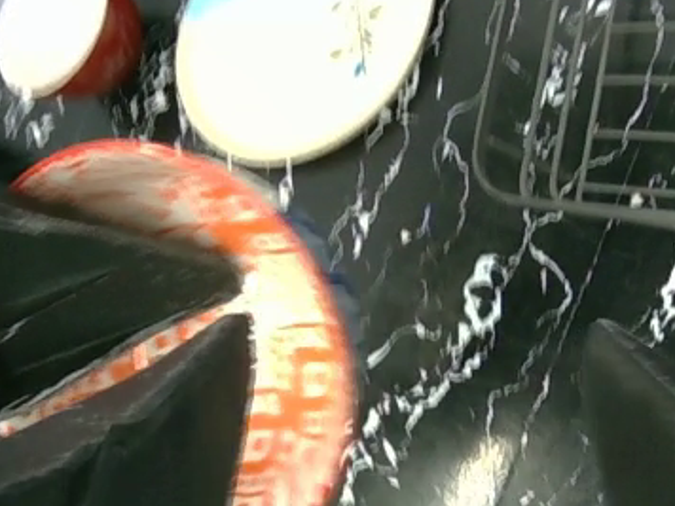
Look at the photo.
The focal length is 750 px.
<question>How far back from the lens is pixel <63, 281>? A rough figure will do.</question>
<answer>The camera is 21 centimetres from pixel <63, 281>.</answer>
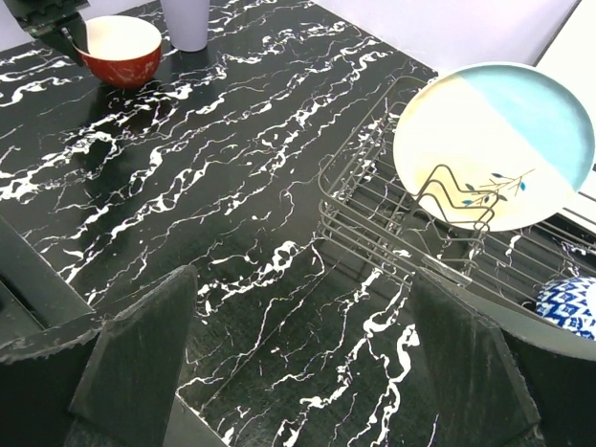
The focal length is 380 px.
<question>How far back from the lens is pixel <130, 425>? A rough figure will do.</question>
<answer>The camera is 9 centimetres from pixel <130, 425>.</answer>
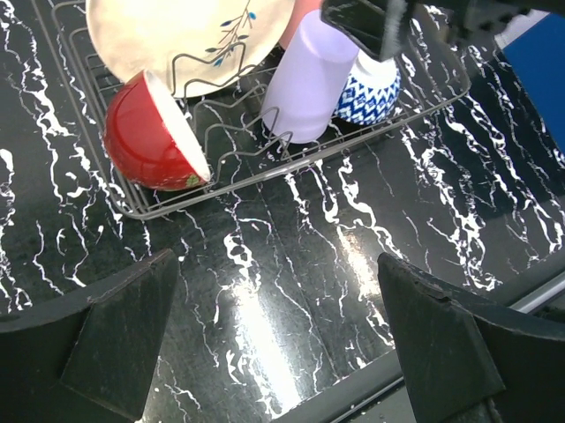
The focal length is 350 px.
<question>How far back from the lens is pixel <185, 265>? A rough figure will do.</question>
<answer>The camera is 38 centimetres from pixel <185, 265>.</answer>
